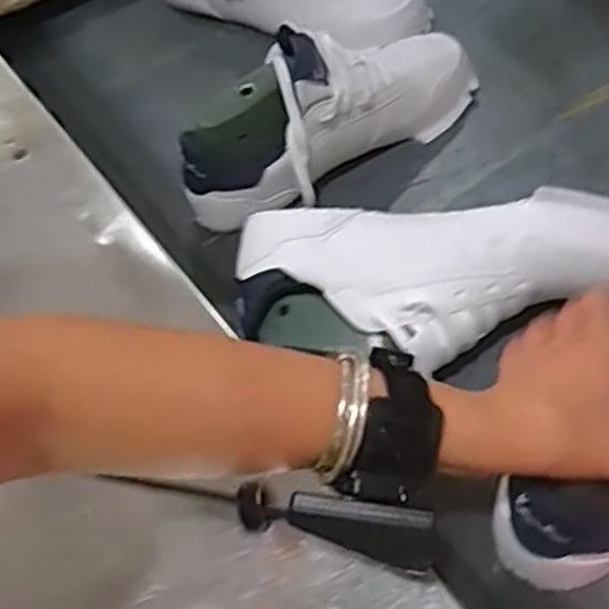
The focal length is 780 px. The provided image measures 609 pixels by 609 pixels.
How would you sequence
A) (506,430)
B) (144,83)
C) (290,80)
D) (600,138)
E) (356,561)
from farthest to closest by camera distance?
(144,83) → (600,138) → (290,80) → (356,561) → (506,430)

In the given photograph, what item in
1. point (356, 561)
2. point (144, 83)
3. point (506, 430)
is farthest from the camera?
point (144, 83)

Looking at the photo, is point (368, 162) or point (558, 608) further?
point (368, 162)

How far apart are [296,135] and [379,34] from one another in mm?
218

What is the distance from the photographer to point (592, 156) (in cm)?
67.9

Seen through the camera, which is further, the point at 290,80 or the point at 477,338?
the point at 290,80

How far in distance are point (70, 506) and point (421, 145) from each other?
1.400 ft

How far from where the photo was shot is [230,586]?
458 millimetres

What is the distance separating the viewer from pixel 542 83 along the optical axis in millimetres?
728

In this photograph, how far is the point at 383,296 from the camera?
1.698 ft

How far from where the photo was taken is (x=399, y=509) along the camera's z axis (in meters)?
0.367

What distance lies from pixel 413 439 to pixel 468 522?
0.163m

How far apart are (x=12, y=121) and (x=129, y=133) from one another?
109 millimetres

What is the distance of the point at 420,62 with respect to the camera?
0.678m

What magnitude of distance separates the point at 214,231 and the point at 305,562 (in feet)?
1.004

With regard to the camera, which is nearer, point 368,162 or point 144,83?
point 368,162

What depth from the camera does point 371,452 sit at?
1.161ft

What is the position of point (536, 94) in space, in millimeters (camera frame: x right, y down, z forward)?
(218, -198, 720)

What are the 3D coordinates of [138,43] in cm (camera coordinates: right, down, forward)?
(-17.5, -27.6, 82.6)

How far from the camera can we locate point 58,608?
1.481ft

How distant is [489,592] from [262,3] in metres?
0.597

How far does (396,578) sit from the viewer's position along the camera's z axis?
0.444 metres

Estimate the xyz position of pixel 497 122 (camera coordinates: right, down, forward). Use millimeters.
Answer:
(178, -167, 708)
